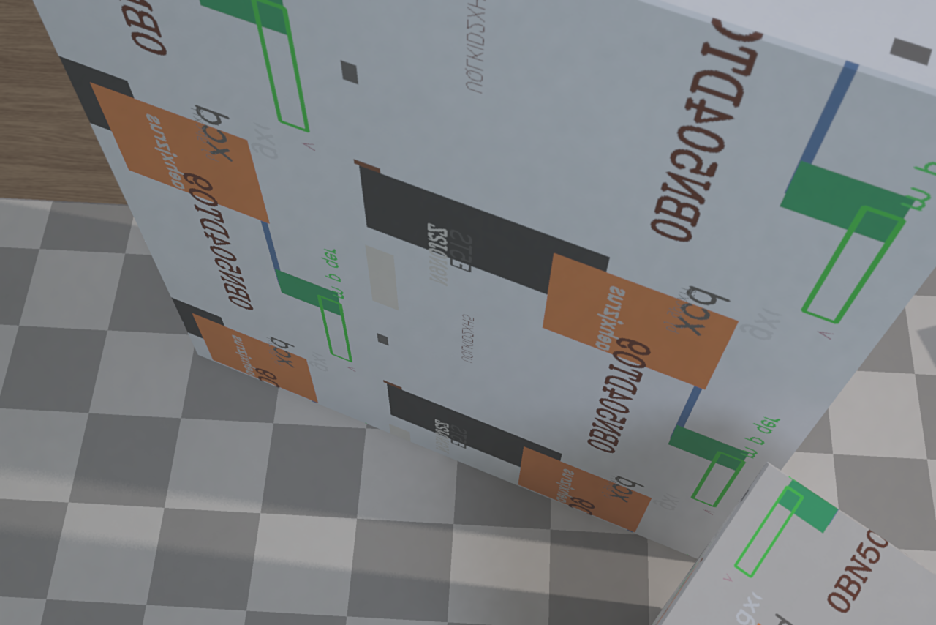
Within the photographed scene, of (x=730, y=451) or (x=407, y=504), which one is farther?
(x=407, y=504)

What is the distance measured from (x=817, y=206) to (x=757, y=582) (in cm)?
9.5

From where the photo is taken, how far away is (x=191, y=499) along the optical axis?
0.444m

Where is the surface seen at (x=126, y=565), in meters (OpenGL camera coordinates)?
(-0.131, -0.097, -0.432)

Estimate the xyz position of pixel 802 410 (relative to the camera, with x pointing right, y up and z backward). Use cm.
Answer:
(9.1, -2.7, -30.4)

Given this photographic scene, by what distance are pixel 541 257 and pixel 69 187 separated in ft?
3.960

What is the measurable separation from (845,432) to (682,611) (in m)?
0.222

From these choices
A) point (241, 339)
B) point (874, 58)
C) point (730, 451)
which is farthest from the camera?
point (241, 339)

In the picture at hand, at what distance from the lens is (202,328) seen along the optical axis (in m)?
0.443

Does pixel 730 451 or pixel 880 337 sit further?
pixel 730 451

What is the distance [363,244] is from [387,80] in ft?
0.262

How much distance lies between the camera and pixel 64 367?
1.542 ft

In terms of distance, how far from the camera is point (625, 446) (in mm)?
372

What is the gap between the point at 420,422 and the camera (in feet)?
1.419

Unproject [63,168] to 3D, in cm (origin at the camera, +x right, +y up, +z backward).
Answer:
(-50.1, 17.8, -139.1)

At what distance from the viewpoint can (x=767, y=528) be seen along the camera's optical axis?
0.276m

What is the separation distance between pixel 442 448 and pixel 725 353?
177 millimetres

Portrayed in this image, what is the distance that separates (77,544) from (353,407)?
0.389ft

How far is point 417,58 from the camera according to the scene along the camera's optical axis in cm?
24.2

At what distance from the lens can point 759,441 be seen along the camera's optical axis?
0.330m

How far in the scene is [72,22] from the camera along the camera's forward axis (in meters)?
0.288

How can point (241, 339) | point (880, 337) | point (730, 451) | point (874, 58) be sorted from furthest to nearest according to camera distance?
1. point (241, 339)
2. point (730, 451)
3. point (880, 337)
4. point (874, 58)
